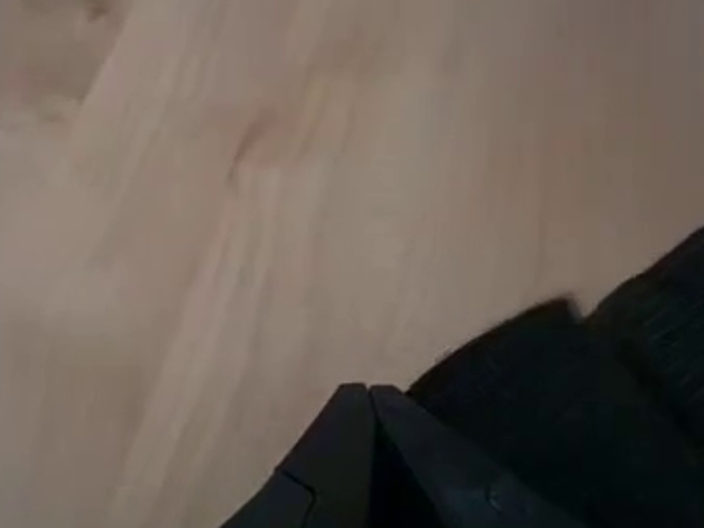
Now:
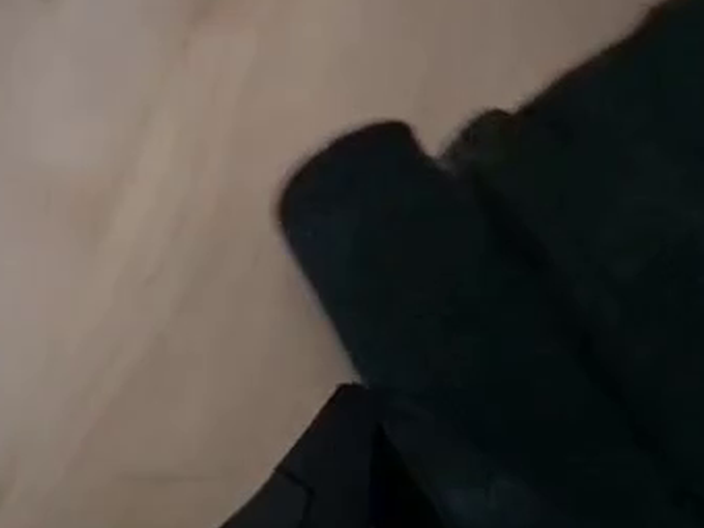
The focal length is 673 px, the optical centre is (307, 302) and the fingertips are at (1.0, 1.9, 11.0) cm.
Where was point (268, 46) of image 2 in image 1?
[335, 188]
